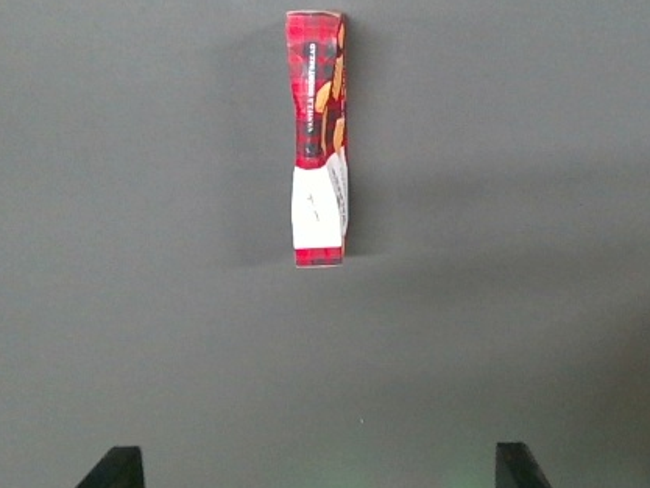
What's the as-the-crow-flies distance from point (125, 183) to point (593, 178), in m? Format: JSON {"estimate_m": 0.457}
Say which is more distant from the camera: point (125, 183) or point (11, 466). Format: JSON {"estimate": "point (11, 466)"}
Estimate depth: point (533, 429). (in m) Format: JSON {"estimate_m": 0.677}
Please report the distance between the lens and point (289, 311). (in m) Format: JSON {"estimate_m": 0.635}
